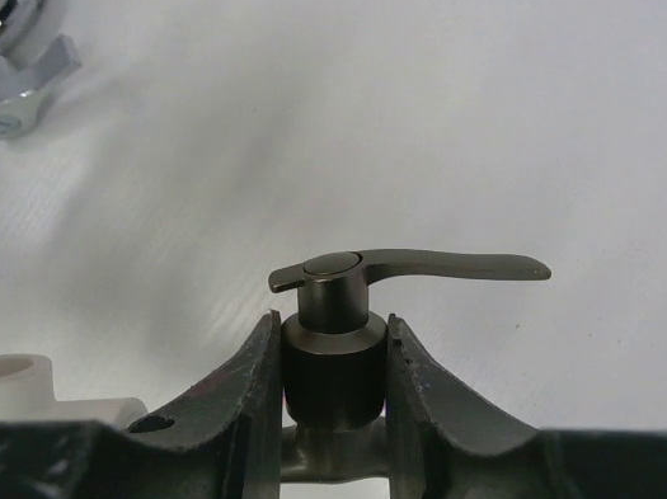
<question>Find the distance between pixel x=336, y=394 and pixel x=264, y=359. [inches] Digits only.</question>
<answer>1.0</answer>
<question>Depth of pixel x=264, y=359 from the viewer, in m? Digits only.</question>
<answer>0.107</answer>
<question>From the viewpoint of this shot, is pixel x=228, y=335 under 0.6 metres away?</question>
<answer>yes</answer>
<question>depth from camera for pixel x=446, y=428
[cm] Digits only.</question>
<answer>7.1</answer>
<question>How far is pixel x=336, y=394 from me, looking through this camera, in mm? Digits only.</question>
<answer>122</answer>
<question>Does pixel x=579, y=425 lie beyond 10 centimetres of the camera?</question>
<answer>yes</answer>
